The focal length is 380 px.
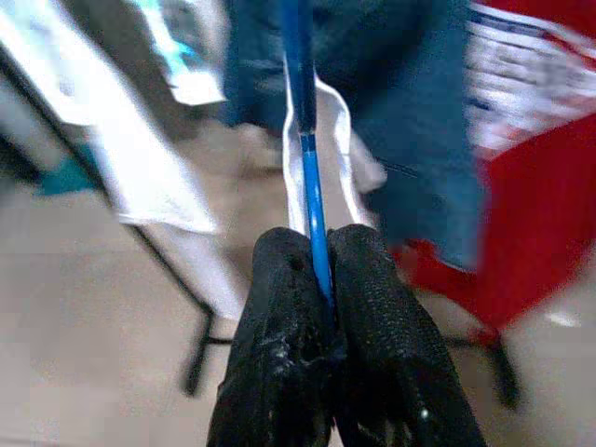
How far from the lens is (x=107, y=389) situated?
88.4cm

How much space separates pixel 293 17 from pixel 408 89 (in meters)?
0.324

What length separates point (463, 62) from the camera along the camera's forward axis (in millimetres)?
329

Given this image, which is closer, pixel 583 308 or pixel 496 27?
pixel 496 27

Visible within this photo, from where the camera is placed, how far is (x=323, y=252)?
81mm

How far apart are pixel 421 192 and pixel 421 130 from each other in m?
0.078

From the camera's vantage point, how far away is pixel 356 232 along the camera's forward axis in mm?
88

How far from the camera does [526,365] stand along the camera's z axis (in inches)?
32.29

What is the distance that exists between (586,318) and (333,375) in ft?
3.473

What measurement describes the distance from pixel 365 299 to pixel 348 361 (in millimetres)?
11

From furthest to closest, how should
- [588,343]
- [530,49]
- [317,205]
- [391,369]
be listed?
1. [588,343]
2. [530,49]
3. [317,205]
4. [391,369]

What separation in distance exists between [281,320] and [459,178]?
375 millimetres

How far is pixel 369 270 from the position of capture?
0.235 feet

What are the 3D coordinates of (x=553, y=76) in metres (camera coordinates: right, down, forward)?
(0.274, -0.148, 0.402)

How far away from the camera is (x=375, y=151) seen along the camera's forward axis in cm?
44.7

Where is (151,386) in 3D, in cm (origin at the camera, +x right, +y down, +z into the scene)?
(-34.3, 40.0, 87.3)

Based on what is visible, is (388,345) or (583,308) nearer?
(388,345)

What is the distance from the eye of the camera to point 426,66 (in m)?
0.347

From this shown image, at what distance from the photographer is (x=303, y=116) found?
0.309 feet

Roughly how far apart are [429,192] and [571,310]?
0.713 m

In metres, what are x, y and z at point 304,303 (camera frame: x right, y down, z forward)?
(0.001, 0.015, 0.066)

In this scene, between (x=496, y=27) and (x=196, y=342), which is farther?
(x=196, y=342)

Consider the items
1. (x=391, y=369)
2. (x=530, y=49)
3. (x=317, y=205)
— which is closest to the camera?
(x=391, y=369)
